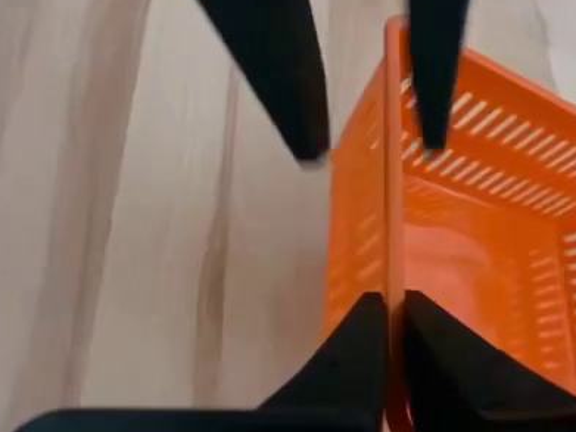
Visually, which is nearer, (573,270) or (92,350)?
(92,350)

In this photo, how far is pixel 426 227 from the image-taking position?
192 mm

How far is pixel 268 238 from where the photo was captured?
0.207m

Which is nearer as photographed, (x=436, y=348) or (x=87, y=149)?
(x=436, y=348)

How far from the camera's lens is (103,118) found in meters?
0.220

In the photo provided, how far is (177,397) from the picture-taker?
6.97 inches

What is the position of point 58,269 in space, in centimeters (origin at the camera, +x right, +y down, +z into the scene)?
(-8.6, 2.0, 19.1)

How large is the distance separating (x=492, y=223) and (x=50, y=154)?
0.191 meters

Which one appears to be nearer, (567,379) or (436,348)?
(436,348)

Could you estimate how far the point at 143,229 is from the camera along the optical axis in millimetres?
201

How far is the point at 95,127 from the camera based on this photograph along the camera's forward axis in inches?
8.56

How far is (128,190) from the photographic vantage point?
0.207 metres

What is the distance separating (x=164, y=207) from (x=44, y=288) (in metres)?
0.053

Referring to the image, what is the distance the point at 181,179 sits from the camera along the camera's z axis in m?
0.213

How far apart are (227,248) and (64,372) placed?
2.88 inches

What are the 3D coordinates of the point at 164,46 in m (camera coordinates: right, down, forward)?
(-0.059, -0.082, 0.241)

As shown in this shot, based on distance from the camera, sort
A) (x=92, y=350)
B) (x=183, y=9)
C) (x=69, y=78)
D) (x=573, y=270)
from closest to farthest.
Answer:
(x=92, y=350)
(x=573, y=270)
(x=69, y=78)
(x=183, y=9)

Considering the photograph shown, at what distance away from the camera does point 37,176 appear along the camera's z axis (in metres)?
0.205

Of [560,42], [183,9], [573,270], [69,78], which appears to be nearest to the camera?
[573,270]

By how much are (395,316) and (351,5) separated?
226 millimetres

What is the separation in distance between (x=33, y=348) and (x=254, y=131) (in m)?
0.124

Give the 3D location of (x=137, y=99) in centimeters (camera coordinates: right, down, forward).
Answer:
(-6.7, -5.2, 22.6)

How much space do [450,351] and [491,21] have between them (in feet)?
0.897
